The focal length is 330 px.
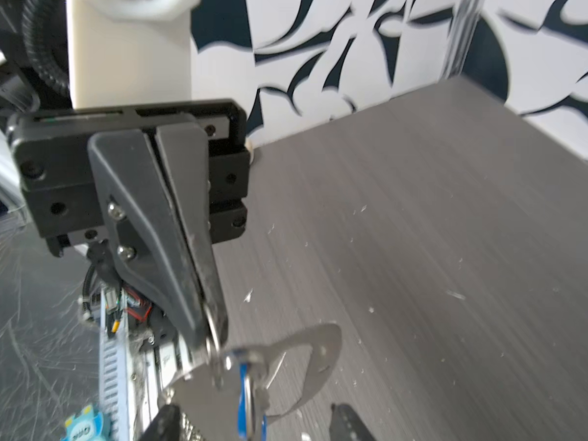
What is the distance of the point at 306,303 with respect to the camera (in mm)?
484

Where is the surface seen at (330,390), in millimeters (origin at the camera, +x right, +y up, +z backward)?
(42, -199, -411)

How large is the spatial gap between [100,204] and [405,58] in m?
0.828

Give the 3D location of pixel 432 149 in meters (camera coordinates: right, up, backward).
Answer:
(0.260, 0.126, -0.670)

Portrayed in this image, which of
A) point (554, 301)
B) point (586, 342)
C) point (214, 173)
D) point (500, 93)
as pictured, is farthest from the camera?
point (500, 93)

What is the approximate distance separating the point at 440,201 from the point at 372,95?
0.363 m

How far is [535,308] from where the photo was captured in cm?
46.6

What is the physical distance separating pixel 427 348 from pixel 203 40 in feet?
1.968

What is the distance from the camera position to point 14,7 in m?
0.144

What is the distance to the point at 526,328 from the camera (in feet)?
1.478

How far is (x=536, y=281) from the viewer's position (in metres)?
0.491

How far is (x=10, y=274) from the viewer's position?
537 millimetres

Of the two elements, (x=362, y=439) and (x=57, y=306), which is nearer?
(x=362, y=439)

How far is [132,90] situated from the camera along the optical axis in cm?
13.5

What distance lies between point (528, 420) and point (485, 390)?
0.147 feet

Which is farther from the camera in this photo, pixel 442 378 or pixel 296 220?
pixel 296 220

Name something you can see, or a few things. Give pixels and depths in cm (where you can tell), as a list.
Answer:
- table (495, 265): 50.8 cm
- keyring (205, 407)
- blue tag (242, 405)

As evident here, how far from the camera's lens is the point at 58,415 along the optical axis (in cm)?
39.5
